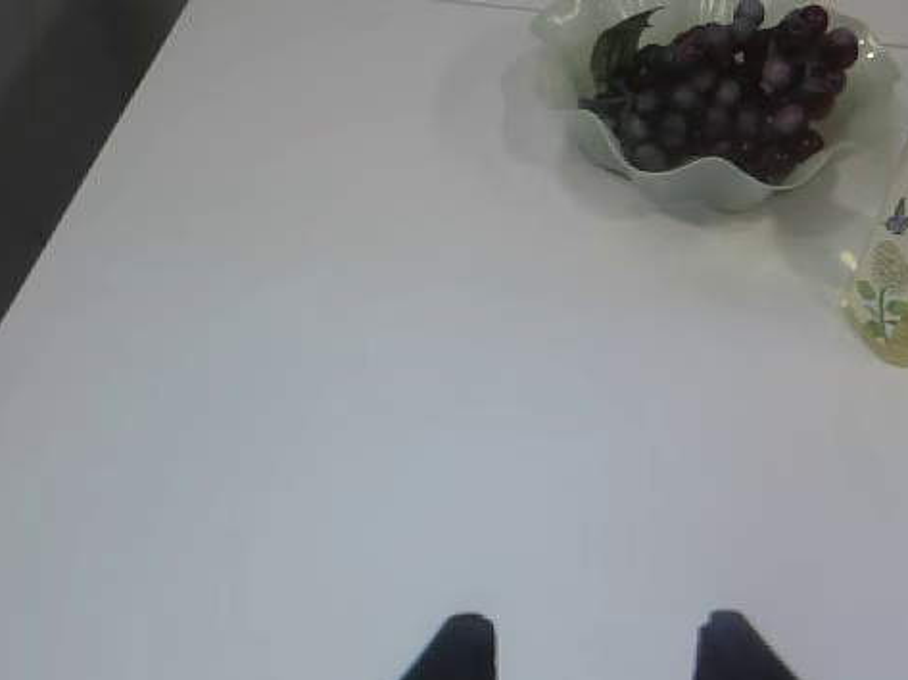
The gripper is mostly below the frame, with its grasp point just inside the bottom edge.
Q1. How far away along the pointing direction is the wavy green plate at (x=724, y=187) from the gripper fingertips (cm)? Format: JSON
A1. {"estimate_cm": 42.3}

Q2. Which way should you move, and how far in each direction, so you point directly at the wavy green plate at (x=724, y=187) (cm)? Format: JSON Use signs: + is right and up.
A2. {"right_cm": 7.4, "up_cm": 1.1}

